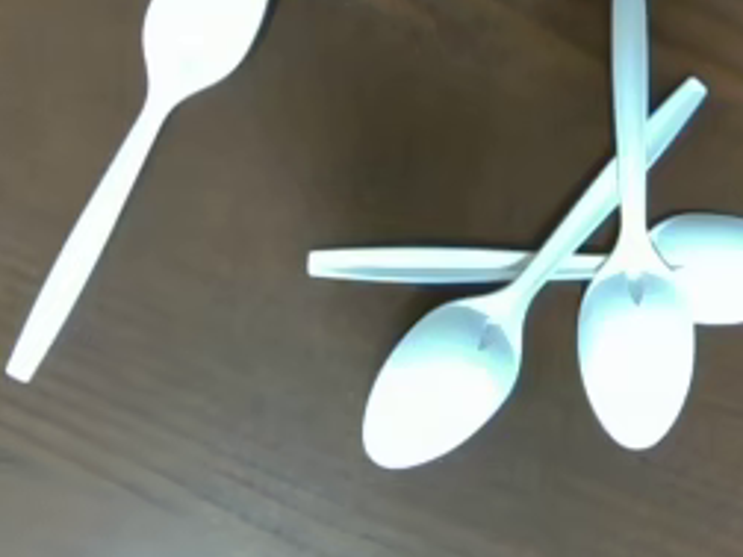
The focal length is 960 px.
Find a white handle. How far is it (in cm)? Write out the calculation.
Position in the image: (92, 228)
Endpoints: (18, 377), (156, 101)
Span in the image = sqrt((156 - 18)^2 + (377 - 101)^2) = 309 px
Actual span: about 10.2 cm
Distance = focal length * actual span / span in the image = 960 * 10.2 / 309 = 31.7 cm
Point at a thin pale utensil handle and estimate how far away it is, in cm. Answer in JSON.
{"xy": [676, 110], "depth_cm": 33.0}
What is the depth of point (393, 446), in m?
0.295
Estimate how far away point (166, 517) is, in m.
0.302
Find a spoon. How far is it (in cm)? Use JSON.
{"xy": [204, 13], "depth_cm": 32.3}
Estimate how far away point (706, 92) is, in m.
0.332
